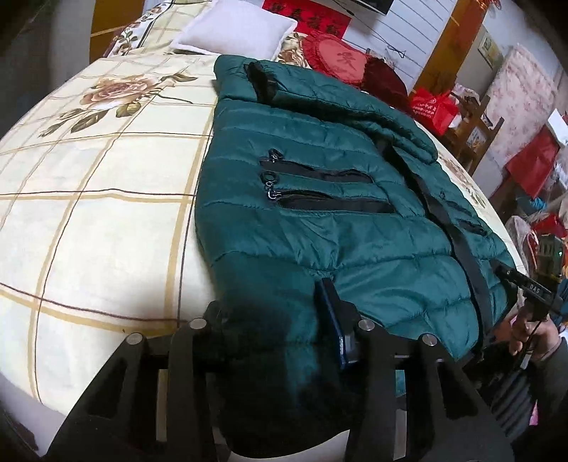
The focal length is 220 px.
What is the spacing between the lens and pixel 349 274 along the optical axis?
4.91 inches

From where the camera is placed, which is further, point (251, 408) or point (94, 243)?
point (94, 243)

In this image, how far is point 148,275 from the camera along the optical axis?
11.3cm

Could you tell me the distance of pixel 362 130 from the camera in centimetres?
27.3

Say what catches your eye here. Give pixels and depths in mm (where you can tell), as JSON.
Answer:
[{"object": "dark green puffer jacket", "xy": [319, 220], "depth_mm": 142}, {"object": "wooden chair", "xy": [472, 120]}, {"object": "bed", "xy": [88, 198]}, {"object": "white pillow", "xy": [234, 26]}]

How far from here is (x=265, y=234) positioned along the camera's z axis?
121 millimetres

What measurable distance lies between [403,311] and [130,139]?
289 mm

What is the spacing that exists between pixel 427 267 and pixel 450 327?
0.050m

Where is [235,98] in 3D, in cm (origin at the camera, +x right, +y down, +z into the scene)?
(-5.7, -16.7, 23.3)

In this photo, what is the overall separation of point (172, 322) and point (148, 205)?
0.089 metres

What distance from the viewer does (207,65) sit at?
1.379 feet

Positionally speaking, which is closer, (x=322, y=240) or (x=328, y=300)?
(x=328, y=300)

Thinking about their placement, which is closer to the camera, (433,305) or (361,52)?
(433,305)

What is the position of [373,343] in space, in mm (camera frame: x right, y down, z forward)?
(33, 40, 67)

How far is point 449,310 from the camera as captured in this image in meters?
0.118

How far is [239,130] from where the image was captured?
186 millimetres

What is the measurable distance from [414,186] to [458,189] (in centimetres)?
22.1

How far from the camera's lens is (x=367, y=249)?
0.439 ft
